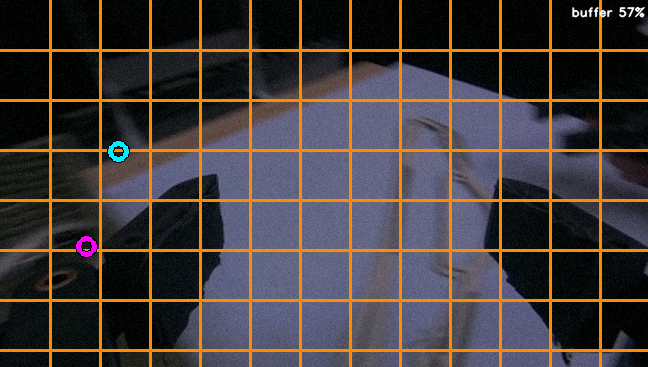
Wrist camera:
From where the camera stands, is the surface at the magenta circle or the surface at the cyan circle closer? The closer one is the surface at the magenta circle.
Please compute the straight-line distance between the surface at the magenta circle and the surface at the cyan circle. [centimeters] It comes to 150.3 cm.
